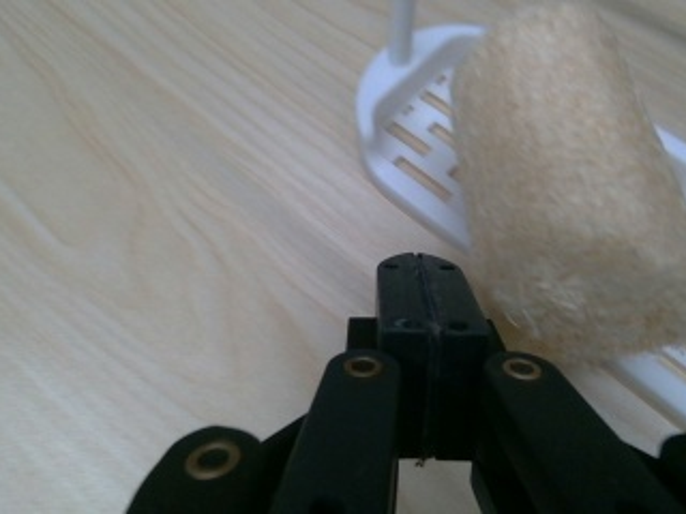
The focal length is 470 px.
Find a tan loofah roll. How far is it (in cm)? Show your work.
Location: (569, 191)
Opposite edges: (490, 32), (635, 349)
Size in pixels = √((635 - 490)² + (349 - 32)²) = 349 px
Physical size ≈ 8.4 cm
Distance from the camera = focal length × physical size / size in pixels = 470 × 8.4 / 349 = 11.3 cm
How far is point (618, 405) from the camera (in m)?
0.126
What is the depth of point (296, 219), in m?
0.147
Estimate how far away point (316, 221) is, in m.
0.147
